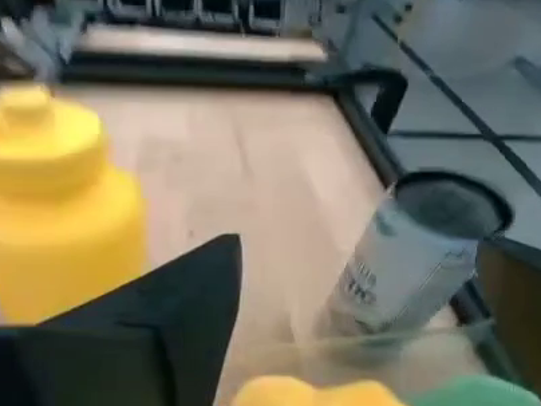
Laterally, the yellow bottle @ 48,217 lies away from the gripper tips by 114 mm to the left.
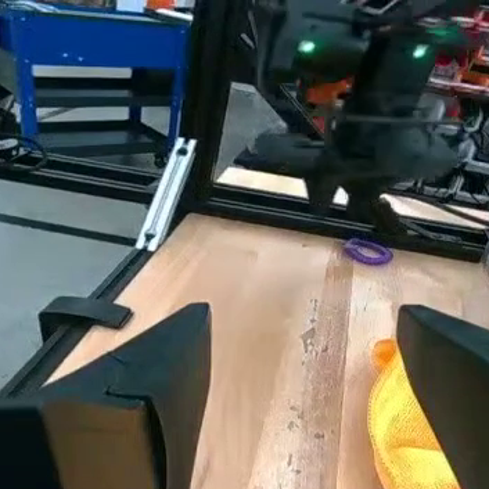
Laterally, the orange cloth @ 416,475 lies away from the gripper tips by 88 mm to the right.
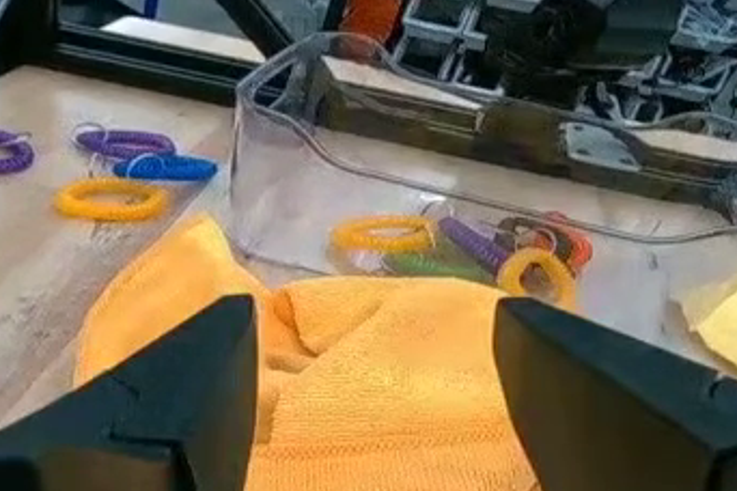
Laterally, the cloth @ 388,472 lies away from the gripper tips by 22 mm to the right.
